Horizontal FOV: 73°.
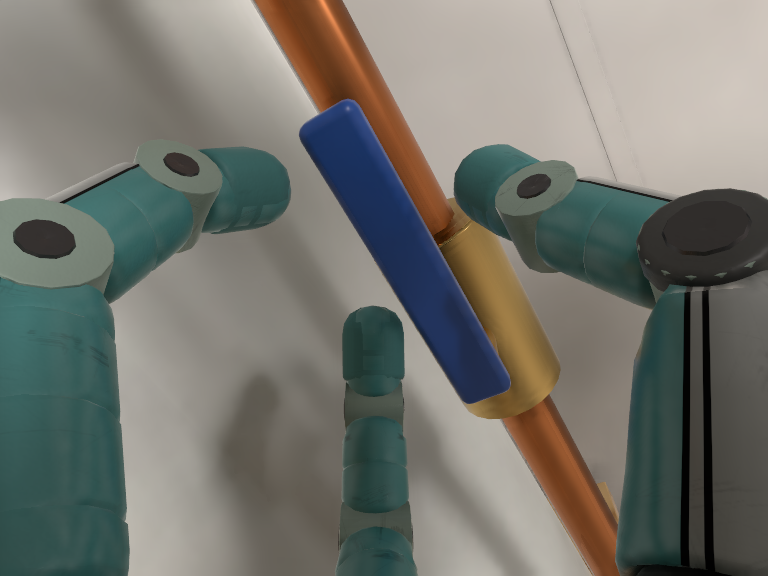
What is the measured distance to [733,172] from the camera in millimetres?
670

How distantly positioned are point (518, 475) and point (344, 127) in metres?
0.451

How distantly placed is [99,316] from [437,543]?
34.3cm

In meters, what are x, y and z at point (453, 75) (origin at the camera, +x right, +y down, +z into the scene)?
(0.085, -0.260, 0.641)

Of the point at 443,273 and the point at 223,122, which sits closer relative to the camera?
the point at 443,273

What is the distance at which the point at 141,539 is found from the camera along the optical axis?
24.9cm

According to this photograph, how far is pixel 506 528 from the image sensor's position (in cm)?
42.7

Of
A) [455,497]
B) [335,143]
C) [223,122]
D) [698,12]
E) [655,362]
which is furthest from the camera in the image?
[698,12]

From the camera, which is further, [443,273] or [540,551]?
[540,551]

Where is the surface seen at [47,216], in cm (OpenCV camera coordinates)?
(-4.8, -1.0, 7.5)

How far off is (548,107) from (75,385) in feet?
2.228

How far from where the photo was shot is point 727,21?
59.1 centimetres

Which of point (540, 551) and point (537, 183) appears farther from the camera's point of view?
point (540, 551)

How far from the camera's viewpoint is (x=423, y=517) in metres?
0.350

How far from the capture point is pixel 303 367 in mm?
293

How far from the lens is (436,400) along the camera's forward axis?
38.7 centimetres

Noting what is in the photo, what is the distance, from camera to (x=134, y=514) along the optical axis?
0.804 ft

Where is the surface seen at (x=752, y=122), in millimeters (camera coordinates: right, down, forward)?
(450, -202, 640)

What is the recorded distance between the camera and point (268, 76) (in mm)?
328

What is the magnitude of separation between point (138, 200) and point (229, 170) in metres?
0.024

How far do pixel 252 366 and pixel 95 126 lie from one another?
13.2cm

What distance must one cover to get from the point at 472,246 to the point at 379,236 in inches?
1.54

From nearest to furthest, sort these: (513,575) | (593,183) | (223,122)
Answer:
(593,183)
(223,122)
(513,575)
